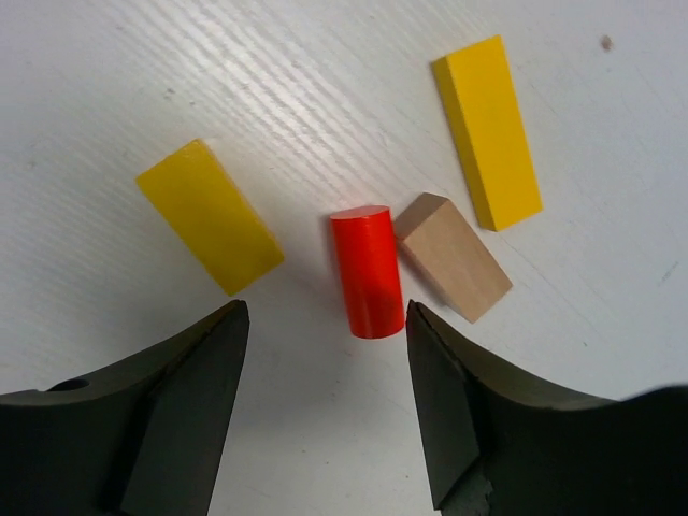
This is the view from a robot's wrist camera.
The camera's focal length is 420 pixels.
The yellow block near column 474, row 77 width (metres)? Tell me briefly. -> 0.027 m wide.
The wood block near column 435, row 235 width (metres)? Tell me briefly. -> 0.026 m wide.
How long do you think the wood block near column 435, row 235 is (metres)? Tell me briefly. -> Maybe 0.054 m.
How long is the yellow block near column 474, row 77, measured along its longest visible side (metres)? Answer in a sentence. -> I'd say 0.074 m.
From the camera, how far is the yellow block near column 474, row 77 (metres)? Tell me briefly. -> About 0.163 m from the camera.
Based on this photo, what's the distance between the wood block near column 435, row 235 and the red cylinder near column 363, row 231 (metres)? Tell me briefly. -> roughly 0.029 m
